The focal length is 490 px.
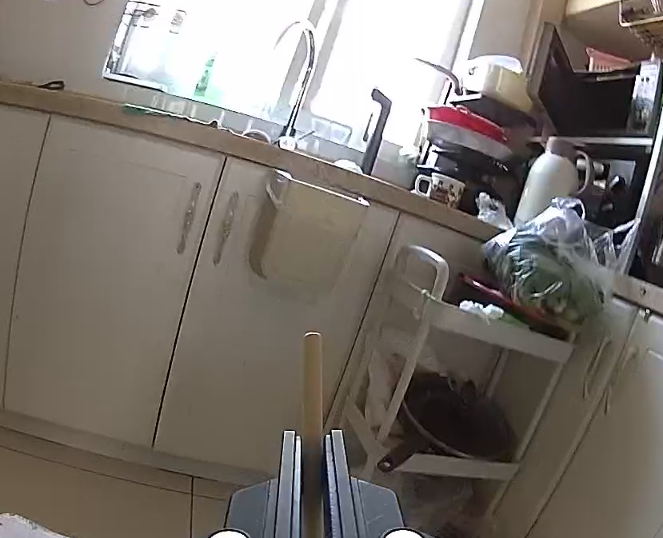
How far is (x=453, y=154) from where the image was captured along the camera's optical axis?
1.401m

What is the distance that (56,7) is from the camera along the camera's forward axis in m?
1.211

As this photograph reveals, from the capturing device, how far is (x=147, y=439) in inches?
39.91

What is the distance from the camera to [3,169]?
819 mm

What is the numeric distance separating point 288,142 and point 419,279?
2.028 feet

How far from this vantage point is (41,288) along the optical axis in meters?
0.889

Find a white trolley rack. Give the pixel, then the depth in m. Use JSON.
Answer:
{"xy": [436, 363], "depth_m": 1.058}

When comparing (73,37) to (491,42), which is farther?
(491,42)

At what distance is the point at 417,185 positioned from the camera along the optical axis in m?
1.258

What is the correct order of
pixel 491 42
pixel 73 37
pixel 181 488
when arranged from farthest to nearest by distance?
pixel 491 42 → pixel 73 37 → pixel 181 488

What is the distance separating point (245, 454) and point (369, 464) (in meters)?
0.354

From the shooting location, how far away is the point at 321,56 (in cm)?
152.7

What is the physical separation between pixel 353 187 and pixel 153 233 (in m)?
0.408

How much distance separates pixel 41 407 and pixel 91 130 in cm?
61.8

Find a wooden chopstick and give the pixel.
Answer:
[312,395]

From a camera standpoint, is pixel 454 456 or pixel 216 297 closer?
pixel 454 456

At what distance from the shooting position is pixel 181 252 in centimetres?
94.1

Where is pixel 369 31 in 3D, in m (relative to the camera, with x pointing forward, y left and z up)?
(1.549, -0.135, 0.816)

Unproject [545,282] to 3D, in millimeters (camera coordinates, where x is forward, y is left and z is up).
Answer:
(822, -381, -17)
